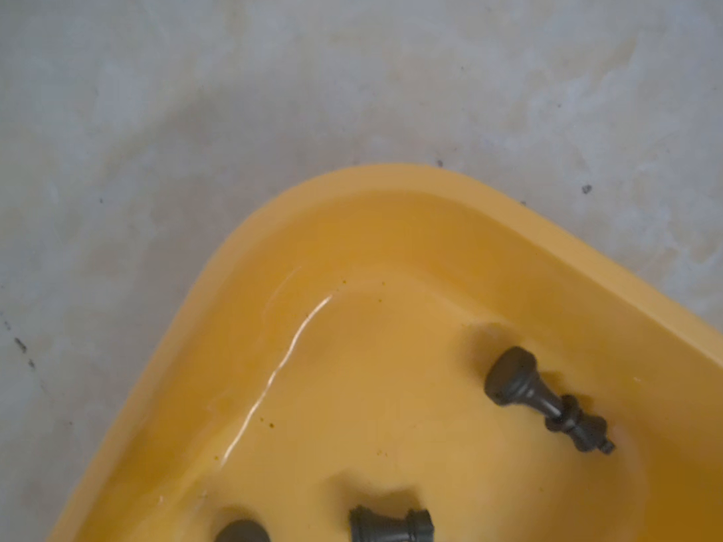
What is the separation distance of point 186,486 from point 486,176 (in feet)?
0.48

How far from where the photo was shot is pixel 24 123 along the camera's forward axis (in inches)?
6.49

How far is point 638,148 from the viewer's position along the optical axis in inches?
6.64

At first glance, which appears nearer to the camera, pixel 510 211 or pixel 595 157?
pixel 510 211

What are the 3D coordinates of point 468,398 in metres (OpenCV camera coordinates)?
(0.037, 0.042, 0.155)

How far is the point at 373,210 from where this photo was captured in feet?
0.35

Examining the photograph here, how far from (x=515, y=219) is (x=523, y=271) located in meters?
0.02

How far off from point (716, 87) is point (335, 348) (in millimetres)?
156

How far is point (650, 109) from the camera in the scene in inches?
6.70

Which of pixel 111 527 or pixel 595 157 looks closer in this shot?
pixel 111 527

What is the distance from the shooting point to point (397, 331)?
0.513 ft

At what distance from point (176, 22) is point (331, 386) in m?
0.14

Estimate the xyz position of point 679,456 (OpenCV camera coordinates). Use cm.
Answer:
(9.6, 5.3, 13.8)

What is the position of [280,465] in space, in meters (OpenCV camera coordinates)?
(-0.029, 0.065, 0.151)

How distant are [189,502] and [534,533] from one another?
0.12m

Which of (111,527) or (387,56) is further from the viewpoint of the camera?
(387,56)

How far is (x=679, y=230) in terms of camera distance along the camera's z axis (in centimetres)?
16.6

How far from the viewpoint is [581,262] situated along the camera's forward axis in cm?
9.5

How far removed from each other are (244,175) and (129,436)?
0.322ft

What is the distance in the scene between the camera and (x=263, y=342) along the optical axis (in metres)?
0.14

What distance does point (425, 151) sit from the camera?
6.56 inches
